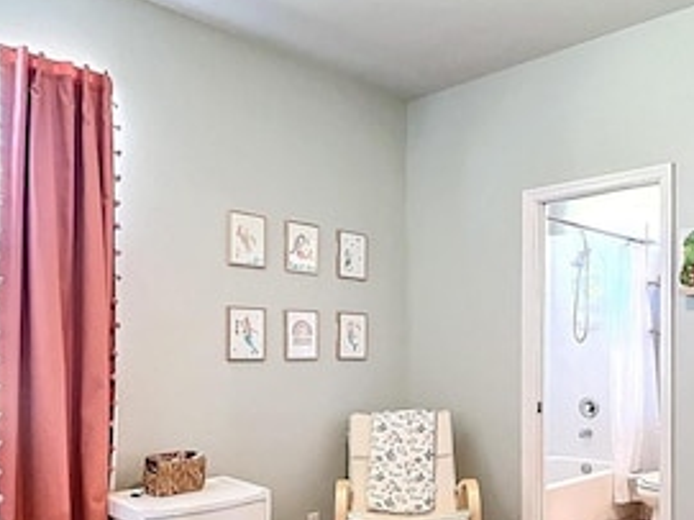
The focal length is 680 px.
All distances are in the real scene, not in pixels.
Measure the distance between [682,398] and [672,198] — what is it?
91cm

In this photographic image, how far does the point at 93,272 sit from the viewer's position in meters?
2.85

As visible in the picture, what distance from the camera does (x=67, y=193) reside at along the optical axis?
2860mm

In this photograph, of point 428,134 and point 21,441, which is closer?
point 21,441

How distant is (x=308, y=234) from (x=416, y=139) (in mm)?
1020

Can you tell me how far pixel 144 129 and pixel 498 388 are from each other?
2.17 meters

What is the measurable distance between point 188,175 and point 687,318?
2376 millimetres

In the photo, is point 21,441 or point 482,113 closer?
point 21,441

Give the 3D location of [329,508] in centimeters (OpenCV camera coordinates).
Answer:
(-9, 139, 365)

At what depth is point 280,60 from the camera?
12.4 ft

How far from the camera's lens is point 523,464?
3464mm

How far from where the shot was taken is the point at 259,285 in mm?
3524

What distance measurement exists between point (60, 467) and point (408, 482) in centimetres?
161

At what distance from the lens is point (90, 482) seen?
8.87 ft

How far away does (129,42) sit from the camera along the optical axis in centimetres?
323

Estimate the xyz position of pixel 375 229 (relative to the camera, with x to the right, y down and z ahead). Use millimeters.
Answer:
(190, -152, 4092)

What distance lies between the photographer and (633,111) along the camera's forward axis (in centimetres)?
323

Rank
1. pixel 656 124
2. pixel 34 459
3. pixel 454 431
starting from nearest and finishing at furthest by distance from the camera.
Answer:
pixel 34 459 → pixel 656 124 → pixel 454 431

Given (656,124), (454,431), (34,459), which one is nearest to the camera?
(34,459)

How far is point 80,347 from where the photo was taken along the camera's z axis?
2.81m

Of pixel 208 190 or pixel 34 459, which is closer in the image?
pixel 34 459

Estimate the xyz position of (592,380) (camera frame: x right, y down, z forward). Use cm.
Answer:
(184, 91, 483)

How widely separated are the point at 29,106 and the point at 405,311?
89.2 inches
